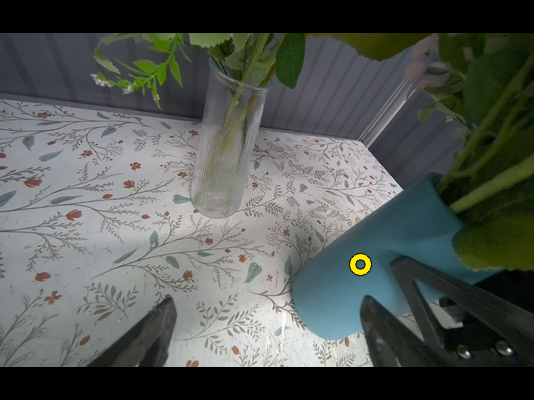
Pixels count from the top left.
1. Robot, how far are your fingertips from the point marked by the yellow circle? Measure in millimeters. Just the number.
120
